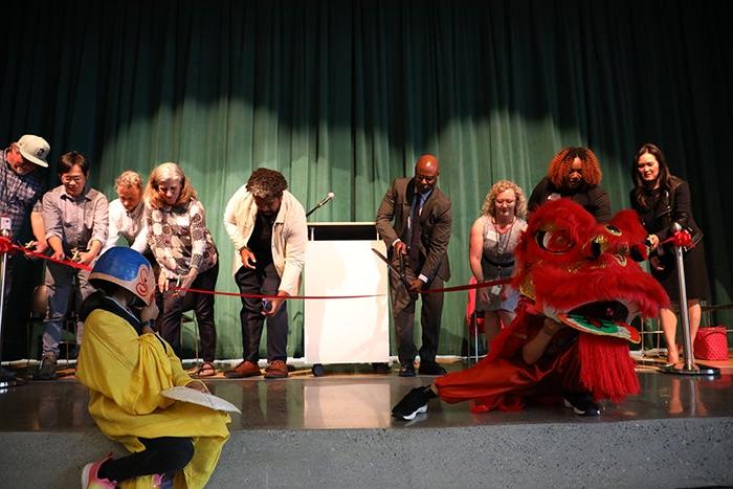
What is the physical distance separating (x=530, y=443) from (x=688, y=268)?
8.32ft

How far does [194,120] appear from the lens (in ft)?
20.0

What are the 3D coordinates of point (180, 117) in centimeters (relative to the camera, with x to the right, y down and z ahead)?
(-186, -127, 609)

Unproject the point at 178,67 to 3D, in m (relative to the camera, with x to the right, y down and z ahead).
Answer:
(-1.91, -1.80, 6.20)

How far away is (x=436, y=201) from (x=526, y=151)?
245 centimetres

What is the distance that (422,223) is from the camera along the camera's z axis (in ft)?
13.8

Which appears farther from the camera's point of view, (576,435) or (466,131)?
(466,131)

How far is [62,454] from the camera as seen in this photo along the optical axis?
214cm

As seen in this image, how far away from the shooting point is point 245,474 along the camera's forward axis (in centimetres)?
211

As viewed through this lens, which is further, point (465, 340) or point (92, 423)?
point (465, 340)

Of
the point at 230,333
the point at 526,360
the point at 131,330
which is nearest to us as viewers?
the point at 131,330

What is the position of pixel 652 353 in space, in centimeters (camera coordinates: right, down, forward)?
(259, 99, 550)

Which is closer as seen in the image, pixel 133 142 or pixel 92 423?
pixel 92 423

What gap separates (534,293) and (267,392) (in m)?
1.59

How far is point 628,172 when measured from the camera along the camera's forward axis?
6.27 metres

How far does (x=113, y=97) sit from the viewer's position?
6.16 metres

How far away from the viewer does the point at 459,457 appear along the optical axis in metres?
2.15

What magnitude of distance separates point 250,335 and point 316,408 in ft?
5.15

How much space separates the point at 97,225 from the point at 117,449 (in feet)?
8.22

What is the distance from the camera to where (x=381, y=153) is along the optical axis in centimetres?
604

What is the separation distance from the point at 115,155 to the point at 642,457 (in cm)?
550

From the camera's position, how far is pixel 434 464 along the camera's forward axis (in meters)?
2.13

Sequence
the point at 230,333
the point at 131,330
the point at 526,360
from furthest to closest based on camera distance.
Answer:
the point at 230,333
the point at 526,360
the point at 131,330
